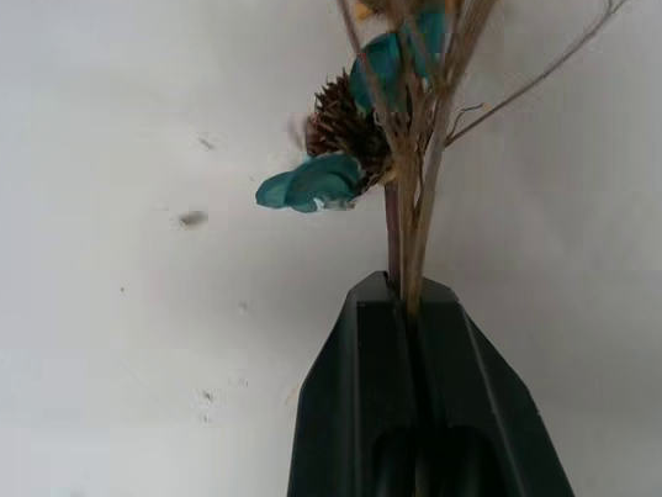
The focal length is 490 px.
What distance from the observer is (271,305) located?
0.123m

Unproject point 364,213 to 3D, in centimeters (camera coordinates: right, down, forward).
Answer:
(0.8, -0.9, 12.0)

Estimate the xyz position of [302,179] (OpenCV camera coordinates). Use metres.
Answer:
(-0.006, -0.014, 0.102)

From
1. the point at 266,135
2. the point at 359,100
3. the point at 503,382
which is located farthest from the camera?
the point at 266,135

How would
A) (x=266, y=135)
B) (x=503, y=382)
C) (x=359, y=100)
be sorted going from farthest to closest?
(x=266, y=135)
(x=359, y=100)
(x=503, y=382)

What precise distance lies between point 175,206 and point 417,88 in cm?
7.1

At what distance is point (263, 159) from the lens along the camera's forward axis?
126 millimetres

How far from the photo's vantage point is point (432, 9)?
92 millimetres

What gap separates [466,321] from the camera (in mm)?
76

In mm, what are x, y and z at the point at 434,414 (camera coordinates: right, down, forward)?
(14, 23, 65)

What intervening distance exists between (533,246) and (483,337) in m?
0.053

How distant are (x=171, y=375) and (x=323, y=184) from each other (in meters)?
0.065

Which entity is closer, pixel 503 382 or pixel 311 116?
pixel 503 382

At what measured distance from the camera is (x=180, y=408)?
0.405ft

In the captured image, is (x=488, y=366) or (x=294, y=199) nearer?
(x=488, y=366)

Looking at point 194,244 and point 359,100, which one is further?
point 194,244

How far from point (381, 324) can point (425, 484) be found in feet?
0.077

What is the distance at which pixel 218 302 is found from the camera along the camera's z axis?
0.409 ft

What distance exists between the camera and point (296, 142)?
125 millimetres

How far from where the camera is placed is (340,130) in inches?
3.98

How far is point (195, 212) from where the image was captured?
0.128 metres

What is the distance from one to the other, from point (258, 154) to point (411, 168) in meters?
0.049

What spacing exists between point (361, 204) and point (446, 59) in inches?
1.58
